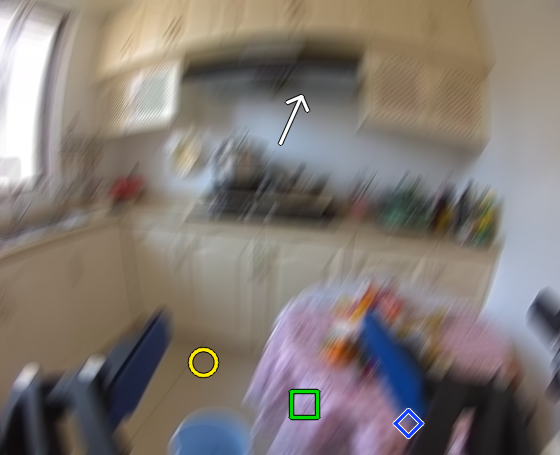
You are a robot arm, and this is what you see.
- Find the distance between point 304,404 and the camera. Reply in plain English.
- Point 304,404 sits 0.37 m from the camera.
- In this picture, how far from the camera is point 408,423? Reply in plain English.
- The distance between the lens and point 408,423 is 0.27 m.
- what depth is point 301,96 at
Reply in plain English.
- In camera coordinates, point 301,96 has a depth of 1.54 m.
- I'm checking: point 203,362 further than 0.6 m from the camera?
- yes
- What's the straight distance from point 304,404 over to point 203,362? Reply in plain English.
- Measured point to point, point 304,404 and point 203,362 are 1.10 m apart.
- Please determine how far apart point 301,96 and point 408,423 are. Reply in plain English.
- The distance separating point 301,96 and point 408,423 is roughly 1.71 m.
